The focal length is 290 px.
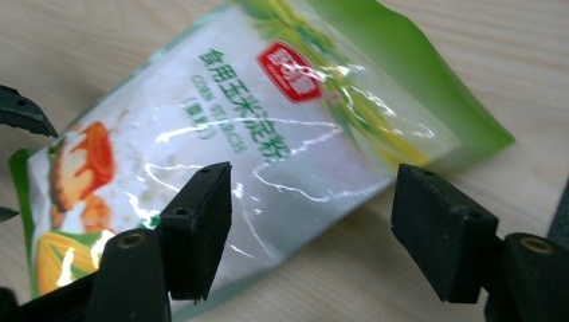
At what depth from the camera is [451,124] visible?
0.12m

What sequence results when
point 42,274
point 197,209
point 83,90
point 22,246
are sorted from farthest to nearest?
point 83,90 > point 22,246 > point 42,274 > point 197,209

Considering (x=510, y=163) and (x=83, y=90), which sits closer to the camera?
(x=510, y=163)

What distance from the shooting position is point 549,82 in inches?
5.01

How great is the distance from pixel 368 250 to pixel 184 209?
0.290 feet

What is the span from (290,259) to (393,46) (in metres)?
0.11

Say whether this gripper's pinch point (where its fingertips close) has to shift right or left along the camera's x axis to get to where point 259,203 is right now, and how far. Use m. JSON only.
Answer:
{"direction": "left", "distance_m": 0.019}

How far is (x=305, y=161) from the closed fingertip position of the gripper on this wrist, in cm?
0.9

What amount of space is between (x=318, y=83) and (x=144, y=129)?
0.260 feet

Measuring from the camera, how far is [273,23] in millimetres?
151

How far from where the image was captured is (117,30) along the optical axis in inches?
8.28

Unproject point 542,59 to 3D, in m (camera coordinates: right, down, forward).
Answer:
(0.117, -0.046, 0.131)

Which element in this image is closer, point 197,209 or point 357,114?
point 197,209

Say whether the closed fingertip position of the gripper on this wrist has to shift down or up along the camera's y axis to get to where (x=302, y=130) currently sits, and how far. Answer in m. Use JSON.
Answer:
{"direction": "up", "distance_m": 0.019}

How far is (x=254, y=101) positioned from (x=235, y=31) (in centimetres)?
4.8

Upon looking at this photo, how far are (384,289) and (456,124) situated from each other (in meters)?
0.08

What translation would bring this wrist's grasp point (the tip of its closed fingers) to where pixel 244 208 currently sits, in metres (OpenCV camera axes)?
(-0.024, 0.012, 0.004)

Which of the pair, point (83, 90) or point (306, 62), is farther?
point (83, 90)

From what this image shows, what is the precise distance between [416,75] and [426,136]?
1.15 inches

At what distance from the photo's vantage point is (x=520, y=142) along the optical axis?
0.12m

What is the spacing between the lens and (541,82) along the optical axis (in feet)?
0.42

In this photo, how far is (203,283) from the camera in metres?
0.07

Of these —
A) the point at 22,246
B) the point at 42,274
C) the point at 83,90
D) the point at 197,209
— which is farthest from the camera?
the point at 83,90

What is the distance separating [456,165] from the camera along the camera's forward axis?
123mm

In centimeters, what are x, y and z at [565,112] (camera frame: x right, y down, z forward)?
(11.9, -2.1, 12.3)

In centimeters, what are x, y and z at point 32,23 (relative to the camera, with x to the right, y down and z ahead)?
(-20.6, -11.3, 23.8)

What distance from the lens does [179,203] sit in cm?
6.9
